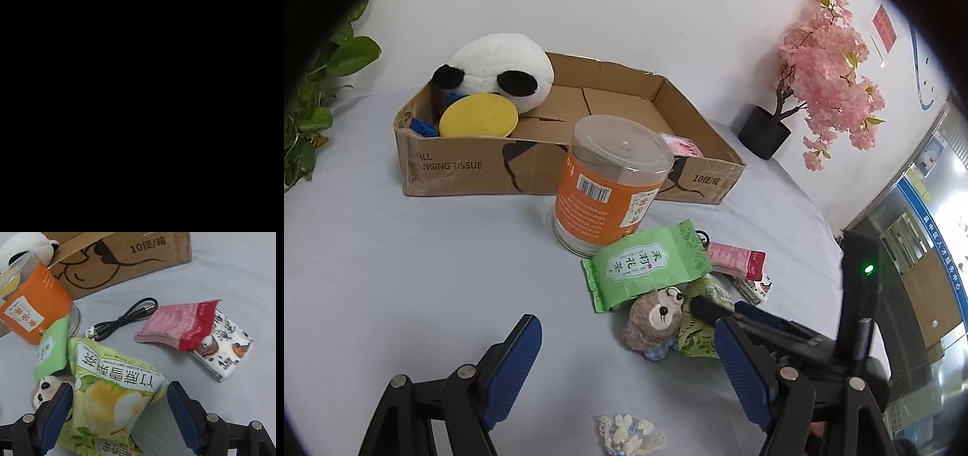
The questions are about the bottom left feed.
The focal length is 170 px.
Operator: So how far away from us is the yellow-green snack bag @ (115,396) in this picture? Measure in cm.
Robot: 10.2 cm.
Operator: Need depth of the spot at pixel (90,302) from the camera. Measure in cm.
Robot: 21.8 cm.
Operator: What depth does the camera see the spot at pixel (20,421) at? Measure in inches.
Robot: 2.4 in.
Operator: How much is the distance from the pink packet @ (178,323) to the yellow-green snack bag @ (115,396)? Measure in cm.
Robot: 7.5 cm.
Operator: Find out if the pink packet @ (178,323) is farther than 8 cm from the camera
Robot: Yes.
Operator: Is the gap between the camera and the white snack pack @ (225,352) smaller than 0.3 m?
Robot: Yes.
